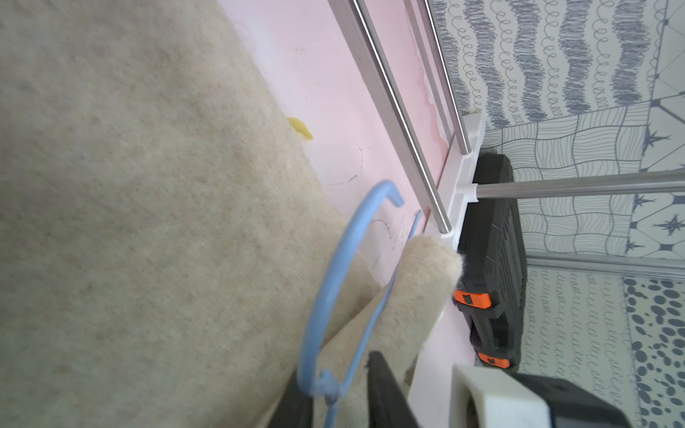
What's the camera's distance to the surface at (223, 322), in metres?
0.132 m
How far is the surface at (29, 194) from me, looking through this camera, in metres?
0.091 m
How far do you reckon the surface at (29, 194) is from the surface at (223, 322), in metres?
0.084 m
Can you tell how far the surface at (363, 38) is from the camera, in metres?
0.232 m
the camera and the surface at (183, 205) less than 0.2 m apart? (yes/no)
yes
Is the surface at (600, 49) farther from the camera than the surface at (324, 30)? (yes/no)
yes
